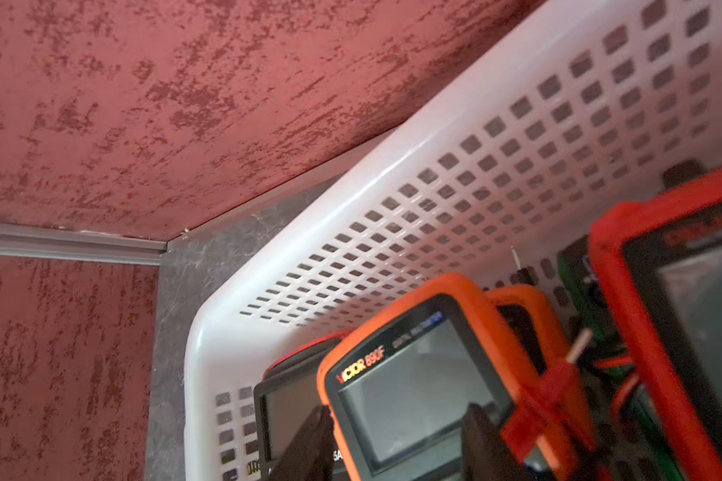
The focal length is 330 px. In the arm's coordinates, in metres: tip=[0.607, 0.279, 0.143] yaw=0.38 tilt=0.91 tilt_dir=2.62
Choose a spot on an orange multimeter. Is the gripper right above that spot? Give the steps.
Orange multimeter: at (437, 355)
Spot straight below the gripper: (441, 405)
Error right in the picture ~ -0.001 m
Error up in the picture ~ 0.016 m
Picture right, in the arm's axes = (cos(yaw), sin(yaw)) = (cos(0.38), sin(0.38)) = (0.929, 0.371)
Picture up, in the arm's axes = (-sin(yaw), cos(yaw)) = (-0.371, 0.929)
Move = error right * picture right + error up * picture up = -0.001 * (0.929, 0.371) + 0.016 * (-0.371, 0.929) = (-0.007, 0.014) m
New position = tip + move = (0.607, 0.279) + (-0.007, 0.014) = (0.600, 0.293) m
Length of the move = sqrt((-0.007)**2 + 0.014**2) = 0.016 m
Lined up (within 0.02 m)? 0.016 < 0.02, so yes
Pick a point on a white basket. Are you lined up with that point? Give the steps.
White basket: at (541, 141)
Spot straight below the gripper: (441, 405)
Error right in the picture ~ 0.035 m
Error up in the picture ~ 0.093 m
Picture right, in the arm's axes = (cos(yaw), sin(yaw)) = (cos(0.38), sin(0.38)) = (0.929, 0.371)
Picture up, in the arm's axes = (-sin(yaw), cos(yaw)) = (-0.371, 0.929)
Move = error right * picture right + error up * picture up = 0.035 * (0.929, 0.371) + 0.093 * (-0.371, 0.929) = (-0.002, 0.099) m
New position = tip + move = (0.607, 0.279) + (-0.002, 0.099) = (0.605, 0.378) m
Length of the move = sqrt((-0.002)**2 + 0.099**2) = 0.099 m
Lined up (within 0.02 m)? 0.099 >= 0.02, so no
